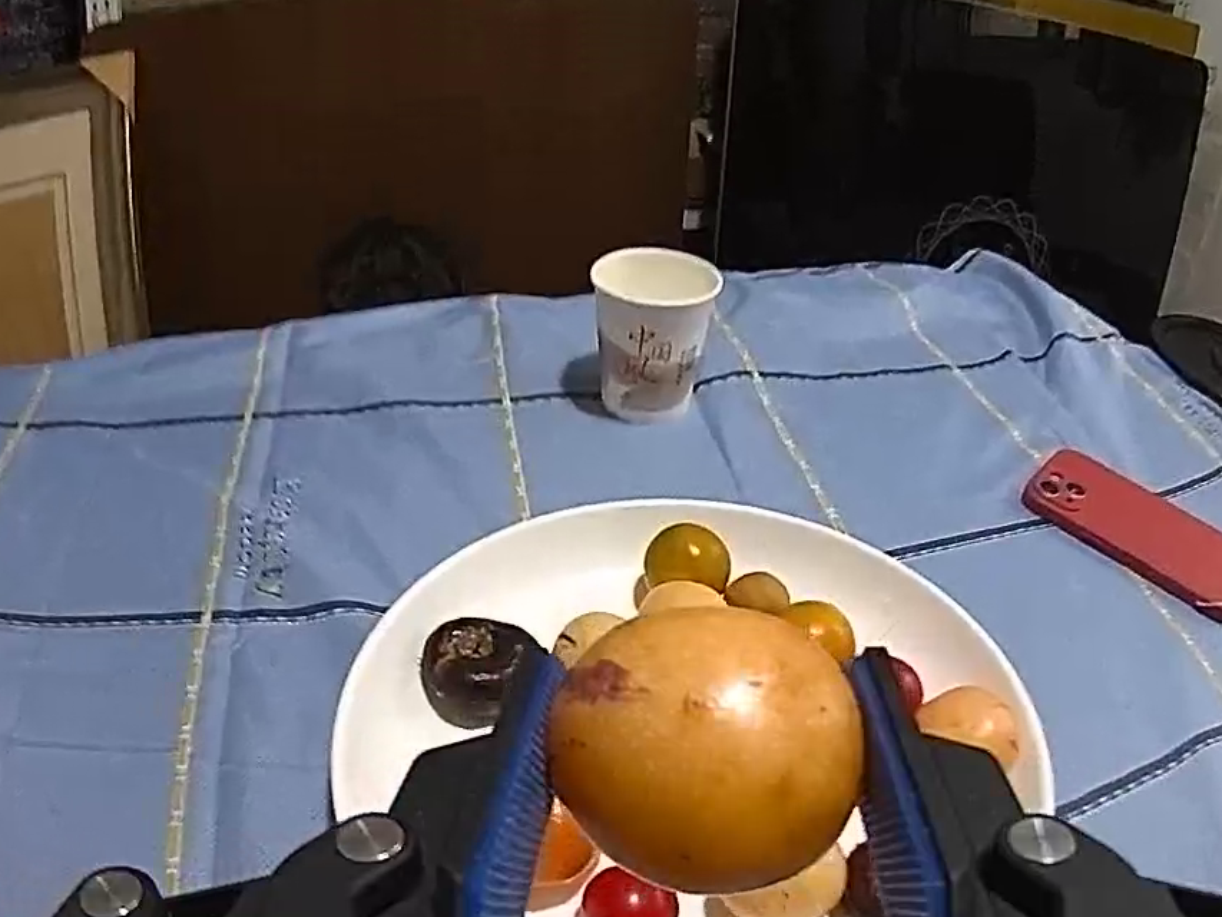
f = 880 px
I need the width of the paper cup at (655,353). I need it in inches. 2.5 inches.
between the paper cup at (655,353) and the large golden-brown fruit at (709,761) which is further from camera The paper cup.
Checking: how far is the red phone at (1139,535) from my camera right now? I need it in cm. 46.6 centimetres.
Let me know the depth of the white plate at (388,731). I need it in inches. 11.5 inches.
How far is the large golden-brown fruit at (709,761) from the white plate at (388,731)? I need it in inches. 9.4 inches.
